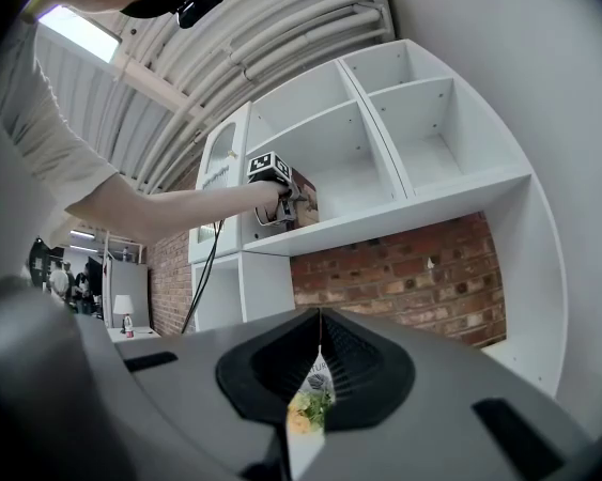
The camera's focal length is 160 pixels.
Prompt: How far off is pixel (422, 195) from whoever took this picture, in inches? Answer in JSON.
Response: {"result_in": 8.9}

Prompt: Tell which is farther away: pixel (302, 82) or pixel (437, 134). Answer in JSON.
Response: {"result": "pixel (302, 82)"}

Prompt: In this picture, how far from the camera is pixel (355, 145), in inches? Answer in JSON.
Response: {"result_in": 19.0}

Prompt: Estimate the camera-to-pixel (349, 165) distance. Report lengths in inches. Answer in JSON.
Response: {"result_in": 22.0}

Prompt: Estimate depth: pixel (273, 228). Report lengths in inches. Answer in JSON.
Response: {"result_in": 21.7}

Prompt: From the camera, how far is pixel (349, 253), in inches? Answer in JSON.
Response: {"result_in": 22.5}

